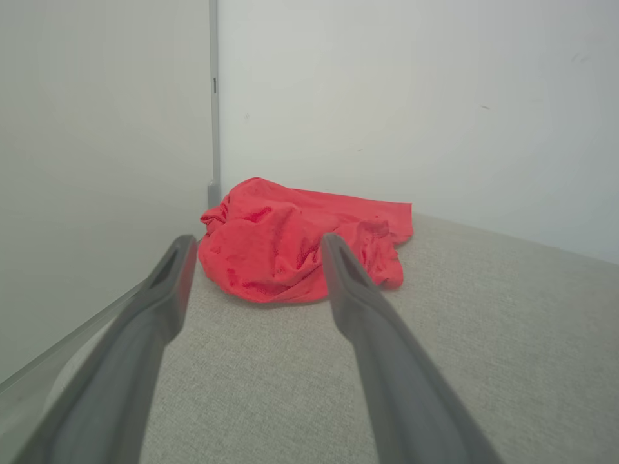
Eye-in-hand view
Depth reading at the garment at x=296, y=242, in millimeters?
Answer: approx. 338mm
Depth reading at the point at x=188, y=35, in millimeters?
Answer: approx. 669mm
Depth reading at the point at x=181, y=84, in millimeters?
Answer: approx. 697mm
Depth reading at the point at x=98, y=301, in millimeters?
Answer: approx. 678mm
